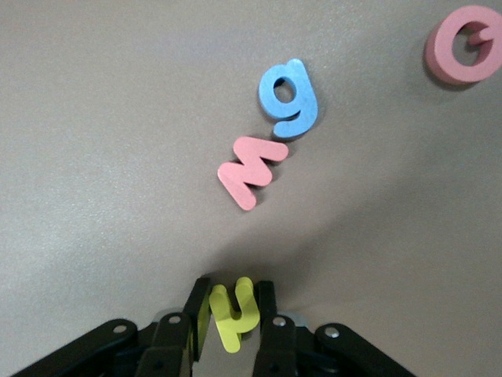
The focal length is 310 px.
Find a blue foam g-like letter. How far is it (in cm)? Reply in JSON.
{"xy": [302, 107], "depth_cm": 13.8}
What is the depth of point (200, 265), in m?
0.156
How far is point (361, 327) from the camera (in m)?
0.158
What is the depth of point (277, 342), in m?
0.102
